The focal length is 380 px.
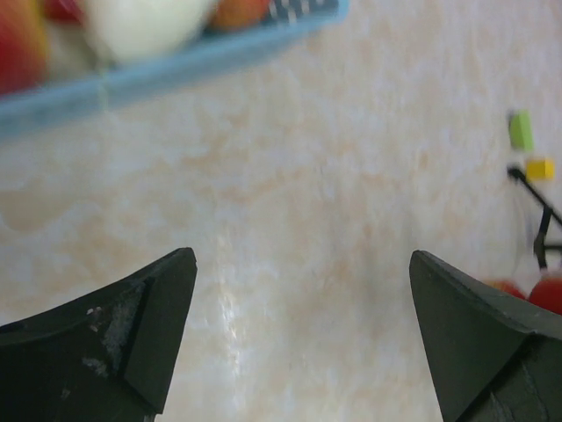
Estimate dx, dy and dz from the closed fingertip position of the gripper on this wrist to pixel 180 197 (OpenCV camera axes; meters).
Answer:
(-0.077, -0.029, 0.117)

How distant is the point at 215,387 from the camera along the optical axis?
0.880 feet

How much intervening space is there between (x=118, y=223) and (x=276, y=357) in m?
0.153

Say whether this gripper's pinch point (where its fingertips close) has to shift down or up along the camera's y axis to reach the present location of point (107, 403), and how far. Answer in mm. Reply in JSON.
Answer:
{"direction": "down", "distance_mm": 24}

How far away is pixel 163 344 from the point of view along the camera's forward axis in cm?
11.9

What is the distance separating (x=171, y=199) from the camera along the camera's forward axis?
26.4 cm

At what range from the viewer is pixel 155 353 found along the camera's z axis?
0.113m

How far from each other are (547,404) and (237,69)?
0.285 metres

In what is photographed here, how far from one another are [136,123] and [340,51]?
0.201 meters

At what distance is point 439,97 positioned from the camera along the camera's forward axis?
423 millimetres

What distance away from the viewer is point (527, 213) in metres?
0.505

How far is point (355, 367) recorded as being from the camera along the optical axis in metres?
0.331

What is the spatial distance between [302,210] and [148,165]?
12.5 cm

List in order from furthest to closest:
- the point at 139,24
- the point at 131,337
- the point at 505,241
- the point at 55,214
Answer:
the point at 505,241 > the point at 55,214 > the point at 139,24 > the point at 131,337

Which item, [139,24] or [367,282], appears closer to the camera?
[139,24]

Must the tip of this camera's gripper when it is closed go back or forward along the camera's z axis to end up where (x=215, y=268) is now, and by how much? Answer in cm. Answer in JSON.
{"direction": "forward", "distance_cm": 12.6}

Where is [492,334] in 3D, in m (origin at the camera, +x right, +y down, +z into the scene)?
(0.047, 0.027, 0.081)

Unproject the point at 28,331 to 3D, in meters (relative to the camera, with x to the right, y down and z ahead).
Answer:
(-0.047, 0.022, 0.072)

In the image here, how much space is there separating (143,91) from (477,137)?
390 millimetres

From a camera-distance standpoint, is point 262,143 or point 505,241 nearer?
point 262,143

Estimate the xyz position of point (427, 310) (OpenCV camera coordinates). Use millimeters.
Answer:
(49, 34, 125)

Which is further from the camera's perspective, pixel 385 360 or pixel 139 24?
pixel 385 360

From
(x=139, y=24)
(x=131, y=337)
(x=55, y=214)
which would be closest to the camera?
(x=131, y=337)

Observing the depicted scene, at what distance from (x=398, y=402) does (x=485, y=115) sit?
357 mm

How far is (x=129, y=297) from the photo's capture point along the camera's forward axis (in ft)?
0.317

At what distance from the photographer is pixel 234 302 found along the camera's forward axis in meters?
0.280

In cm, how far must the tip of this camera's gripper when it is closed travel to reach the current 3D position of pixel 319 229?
17.7
